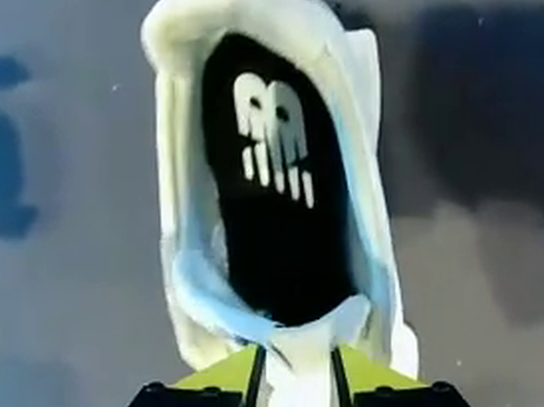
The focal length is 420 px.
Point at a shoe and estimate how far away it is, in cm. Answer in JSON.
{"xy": [278, 261], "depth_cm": 19.5}
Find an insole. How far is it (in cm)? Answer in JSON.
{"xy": [274, 161], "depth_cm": 18.3}
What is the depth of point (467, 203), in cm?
21.5
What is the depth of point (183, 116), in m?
0.141
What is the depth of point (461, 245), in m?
0.220
